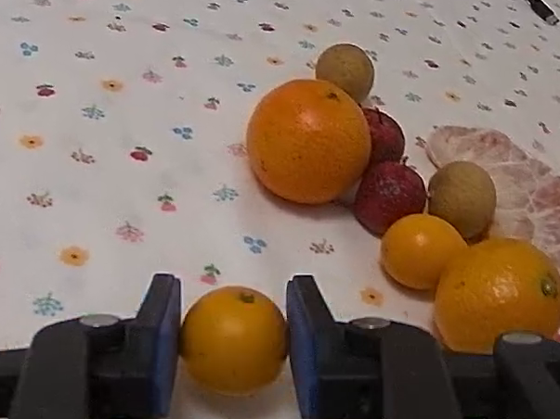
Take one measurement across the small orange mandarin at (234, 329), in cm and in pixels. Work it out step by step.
Actual size ≈ 2.4 cm
Endpoints: (234, 285), (234, 396)
Size in pixels = 396 - 285 = 111 px
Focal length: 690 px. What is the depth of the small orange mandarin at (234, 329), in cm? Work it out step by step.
Distance = focal length × actual size / size in pixels = 690 × 2.4 / 111 = 14.9 cm
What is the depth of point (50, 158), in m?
0.22
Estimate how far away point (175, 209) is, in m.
0.21
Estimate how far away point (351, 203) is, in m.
0.24
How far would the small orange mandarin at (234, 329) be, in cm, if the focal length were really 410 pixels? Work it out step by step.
Distance = focal length × actual size / size in pixels = 410 × 2.4 / 111 = 8.9 cm
